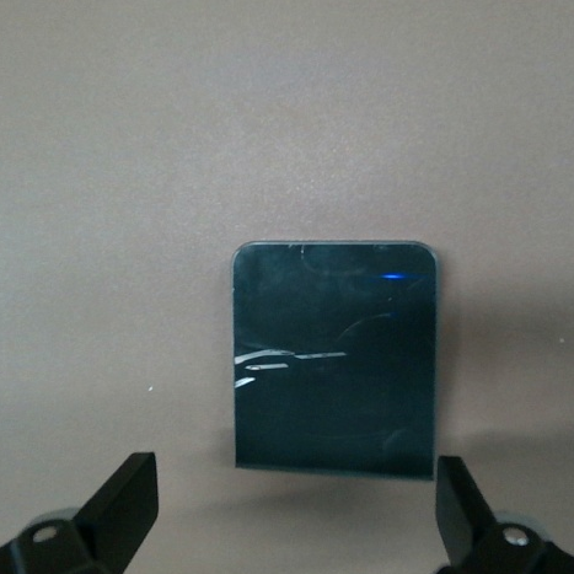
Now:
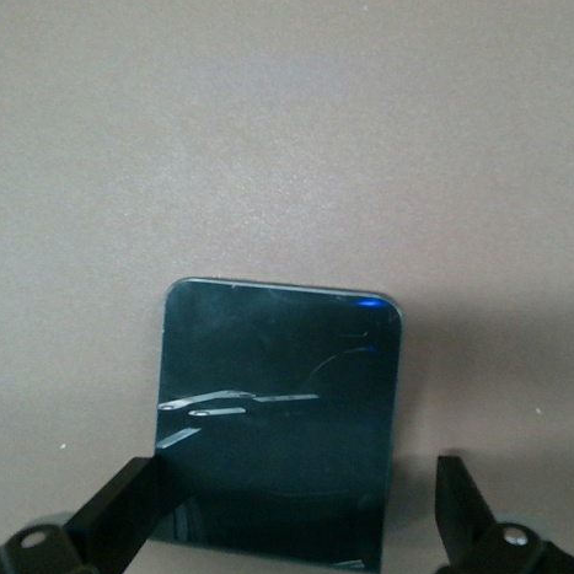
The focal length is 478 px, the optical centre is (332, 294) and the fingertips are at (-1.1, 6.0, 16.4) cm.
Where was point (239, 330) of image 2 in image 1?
[298, 283]
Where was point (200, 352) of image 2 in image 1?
[266, 304]
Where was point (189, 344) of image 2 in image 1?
[256, 298]
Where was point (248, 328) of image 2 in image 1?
[305, 281]
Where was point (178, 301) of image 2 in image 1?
[244, 263]
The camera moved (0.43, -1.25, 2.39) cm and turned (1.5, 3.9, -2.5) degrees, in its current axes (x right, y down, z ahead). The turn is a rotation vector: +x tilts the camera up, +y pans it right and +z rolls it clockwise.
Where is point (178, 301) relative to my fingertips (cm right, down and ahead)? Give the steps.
Match in image 1: (244, 263)
Lens distortion: small
Corrected for the turn = (244, 263) rotated by (-1.5, -3.9, 2.5) degrees = (211, 271)
Shift in x = 211 - 178 = 33 px
Pixels from centre = 211 - 332 = -121 px
Depth = (focal length · move right - pixels from centre · move ahead) / shift = (478 · 0.43 - (-121) · 2.39) / 33 = (205.54 - (-289.19)) / 33 = 494.73 / 33 = 15.0 cm
Right of the camera = (x - centre x) · depth / focal length = (178 - 332) · 15.0 / 478 = -4.8 cm
Down from the camera = (y - centre y) · depth / focal length = (301 - 294) · 15.0 / 478 = 0.2 cm
Offset = (right, down, depth) - fingertips = (-4.8, 0.2, 15.0) - (-1.1, 6.0, 16.4) = (-3.7, -5.8, -1.4) cm
Between the fingers? no
